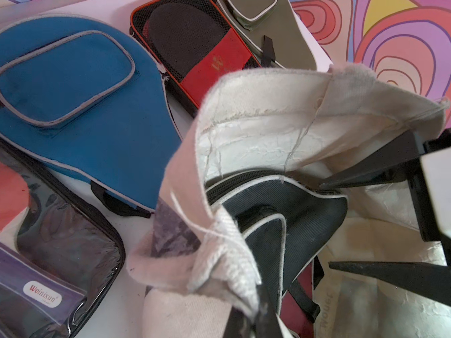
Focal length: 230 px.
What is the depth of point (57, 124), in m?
0.261
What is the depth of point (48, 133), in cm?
26.2
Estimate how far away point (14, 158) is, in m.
0.248
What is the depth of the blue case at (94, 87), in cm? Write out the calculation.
Real span ≈ 19.9 cm
Opposite edges: (45, 163), (129, 36)
Span in pixels = √((129 − 45)² + (163 − 36)²) = 152 px
Distance = focal length × real span / span in pixels = 230 × 19.9 / 152 = 30.1 cm
